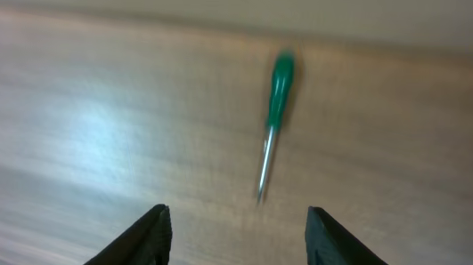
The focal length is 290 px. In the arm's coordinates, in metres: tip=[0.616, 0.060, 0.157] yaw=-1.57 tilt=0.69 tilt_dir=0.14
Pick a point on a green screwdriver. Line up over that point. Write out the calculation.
Green screwdriver: at (282, 74)
Spot straight below the gripper: (259, 200)
Error right in the image: about 0.023 m
Error up in the image: about 0.109 m
Image right, in the arm's axes = (cos(yaw), sin(yaw)) = (cos(-1.57), sin(-1.57)) = (0.001, -1.000)
Image up, in the arm's axes = (-sin(yaw), cos(yaw)) = (1.000, 0.001)
Move = error right * image right + error up * image up = 0.023 * (0.001, -1.000) + 0.109 * (1.000, 0.001) = (0.109, -0.023) m
Goal = tip + move = (0.616, 0.060) + (0.109, -0.023) = (0.725, 0.037) m
Distance to move = sqrt(0.109^2 + (-0.023)^2) = 0.111 m
Lined up before moving (within 0.02 m)? 0.111 >= 0.02, so no
